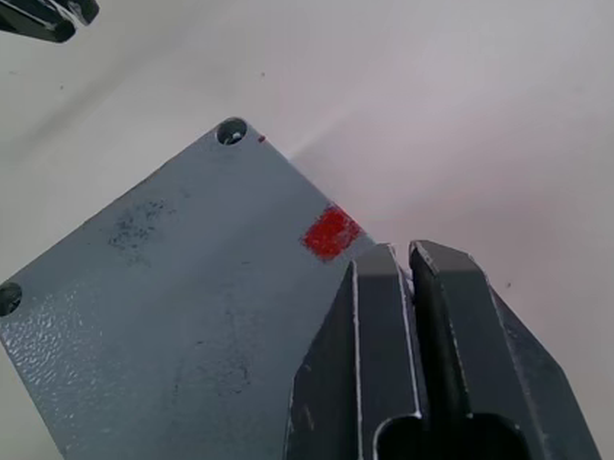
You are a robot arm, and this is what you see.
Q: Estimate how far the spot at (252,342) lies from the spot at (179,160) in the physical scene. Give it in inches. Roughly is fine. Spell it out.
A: two inches
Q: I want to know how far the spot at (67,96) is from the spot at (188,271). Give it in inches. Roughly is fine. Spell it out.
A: six inches
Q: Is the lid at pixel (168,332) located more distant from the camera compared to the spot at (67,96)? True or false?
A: false
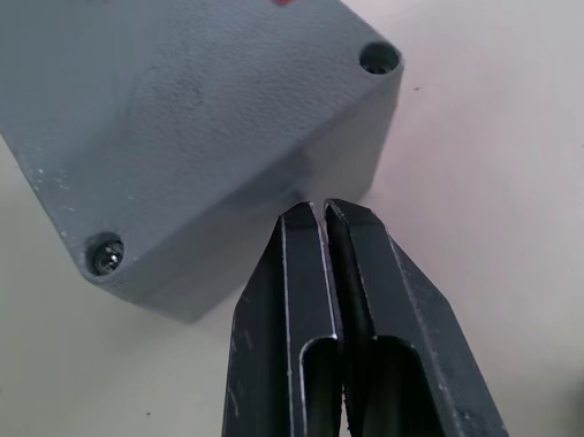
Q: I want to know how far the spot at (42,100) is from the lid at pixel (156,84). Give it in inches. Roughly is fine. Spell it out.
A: one inch
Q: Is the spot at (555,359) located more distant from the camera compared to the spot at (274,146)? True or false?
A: true
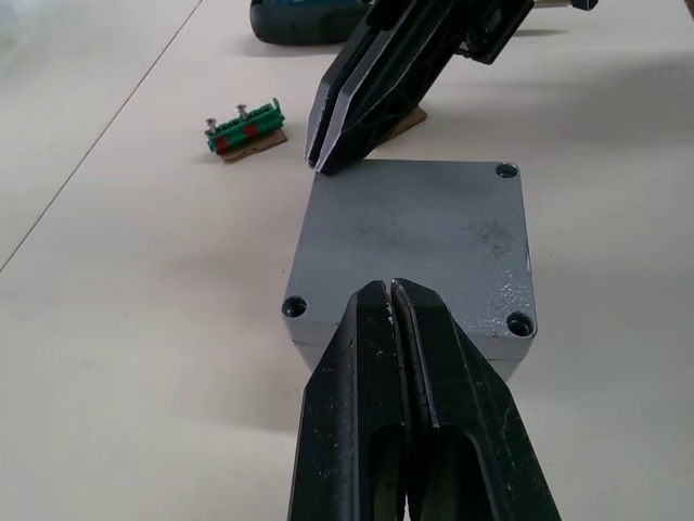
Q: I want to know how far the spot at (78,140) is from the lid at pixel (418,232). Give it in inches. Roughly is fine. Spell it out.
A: ten inches
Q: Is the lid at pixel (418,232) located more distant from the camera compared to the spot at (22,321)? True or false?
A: false
